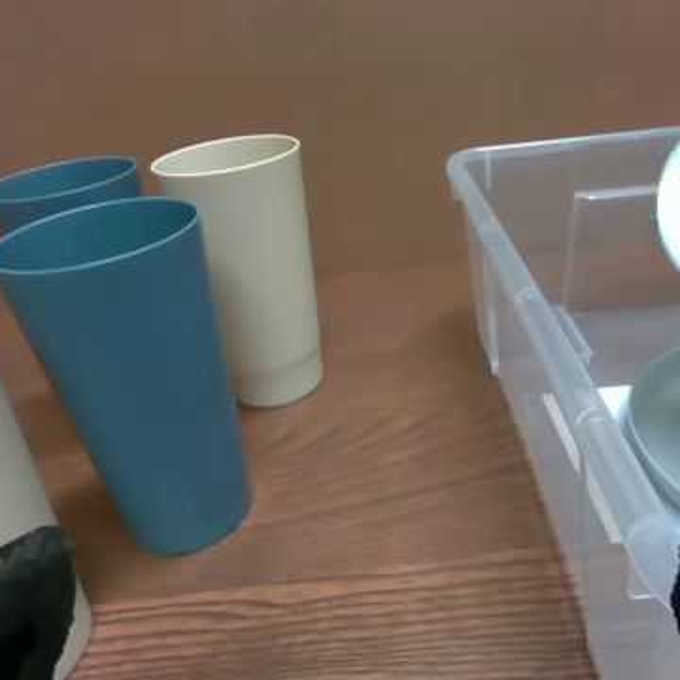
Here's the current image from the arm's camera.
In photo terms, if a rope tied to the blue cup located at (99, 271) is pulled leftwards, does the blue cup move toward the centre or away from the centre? Away from the centre.
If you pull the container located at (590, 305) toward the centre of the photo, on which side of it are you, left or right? Left.
